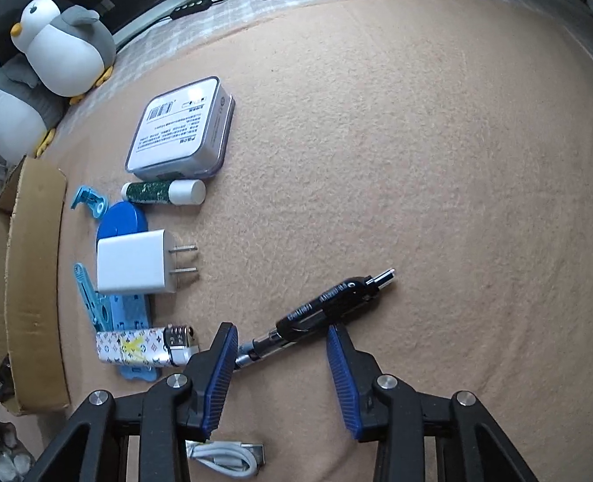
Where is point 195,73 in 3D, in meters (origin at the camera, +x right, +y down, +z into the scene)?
(-0.089, -0.154, 0.199)

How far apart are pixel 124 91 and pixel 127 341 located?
0.899ft

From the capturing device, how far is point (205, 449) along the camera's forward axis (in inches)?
4.25

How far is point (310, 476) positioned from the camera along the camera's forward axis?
10.5cm

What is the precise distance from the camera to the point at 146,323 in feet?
0.474

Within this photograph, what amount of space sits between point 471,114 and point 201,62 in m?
0.225

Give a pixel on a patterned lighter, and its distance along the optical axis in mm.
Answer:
[144, 345], 130 mm

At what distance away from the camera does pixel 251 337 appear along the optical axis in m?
0.133

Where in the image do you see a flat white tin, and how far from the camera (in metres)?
(181, 127), 0.149 metres

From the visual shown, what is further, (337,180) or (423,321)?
(337,180)

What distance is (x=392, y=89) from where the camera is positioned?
14.6 cm

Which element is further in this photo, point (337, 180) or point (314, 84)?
point (314, 84)

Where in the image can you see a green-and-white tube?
[163, 192]

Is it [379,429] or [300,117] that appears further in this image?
[300,117]

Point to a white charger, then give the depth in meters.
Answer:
(134, 267), 0.129 meters

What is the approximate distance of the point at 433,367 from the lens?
107mm

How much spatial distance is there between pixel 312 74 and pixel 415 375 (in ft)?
0.631

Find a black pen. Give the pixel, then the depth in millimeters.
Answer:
(324, 306), 116 millimeters

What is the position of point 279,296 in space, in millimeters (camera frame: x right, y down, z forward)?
(-8, 28, 134)

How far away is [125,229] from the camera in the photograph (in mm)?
157

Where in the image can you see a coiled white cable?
(227, 459)

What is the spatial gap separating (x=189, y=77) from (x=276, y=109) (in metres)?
0.110

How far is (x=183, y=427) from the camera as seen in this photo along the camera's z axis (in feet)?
0.187
